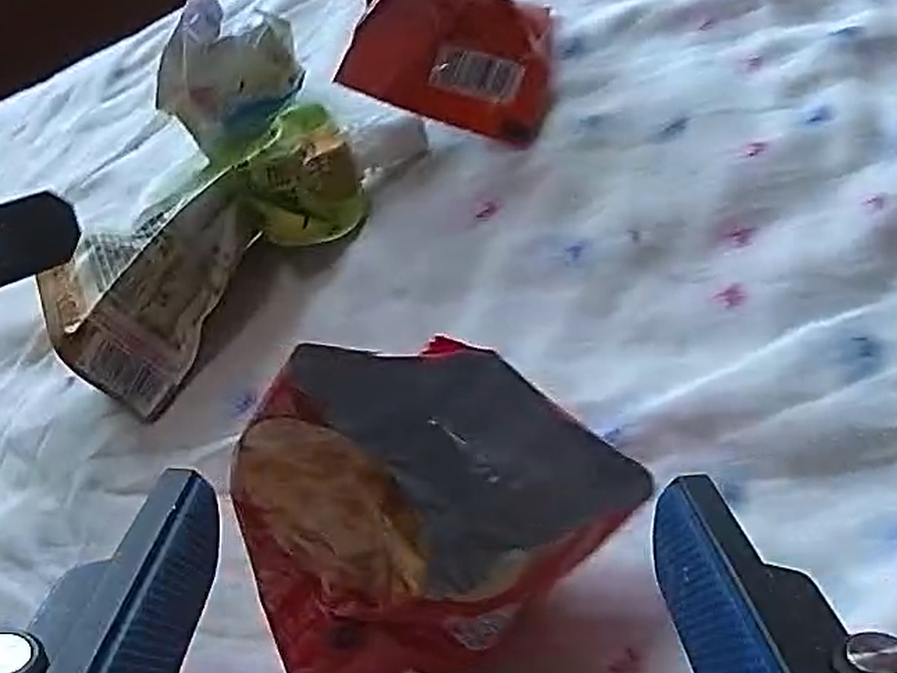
Input: I'm about to grab the torn red snack bag at (x=406, y=498). How wide is it?
Output: Probably around 6.9 cm.
Input: How much distance separates the camera from the small red wrapper at (x=344, y=643)?
Output: Roughly 14.0 cm.
